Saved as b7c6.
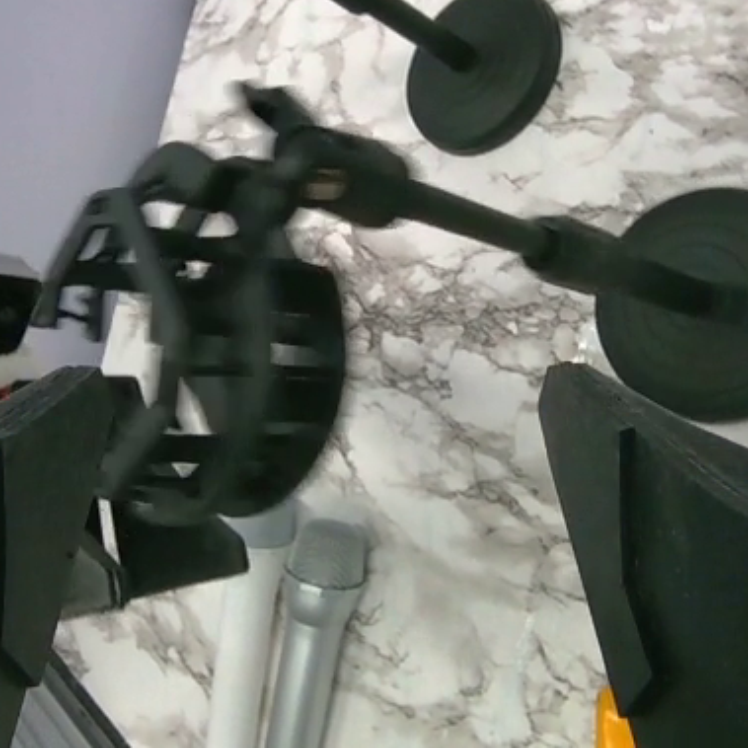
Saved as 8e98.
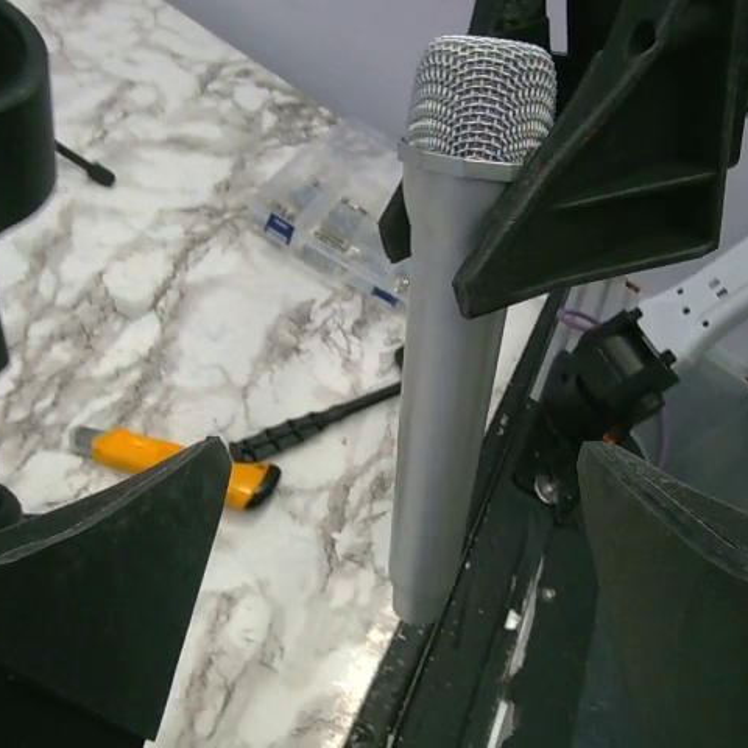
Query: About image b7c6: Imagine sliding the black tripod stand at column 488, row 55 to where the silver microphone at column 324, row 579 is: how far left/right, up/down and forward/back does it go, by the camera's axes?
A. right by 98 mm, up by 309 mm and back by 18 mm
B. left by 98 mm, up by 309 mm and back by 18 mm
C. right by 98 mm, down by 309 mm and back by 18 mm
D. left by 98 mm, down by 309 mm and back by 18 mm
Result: D
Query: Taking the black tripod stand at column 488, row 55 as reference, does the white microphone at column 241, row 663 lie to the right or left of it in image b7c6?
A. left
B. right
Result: A
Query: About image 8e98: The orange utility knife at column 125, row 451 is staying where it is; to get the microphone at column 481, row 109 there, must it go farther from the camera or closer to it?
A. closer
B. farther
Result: B
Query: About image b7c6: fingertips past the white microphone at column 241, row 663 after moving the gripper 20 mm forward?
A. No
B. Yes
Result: A
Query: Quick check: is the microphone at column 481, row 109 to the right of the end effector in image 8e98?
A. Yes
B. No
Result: A
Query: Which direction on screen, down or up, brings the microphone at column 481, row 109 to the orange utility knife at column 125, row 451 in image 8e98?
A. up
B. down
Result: B
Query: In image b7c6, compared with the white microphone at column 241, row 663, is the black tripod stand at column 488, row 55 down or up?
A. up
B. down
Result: A
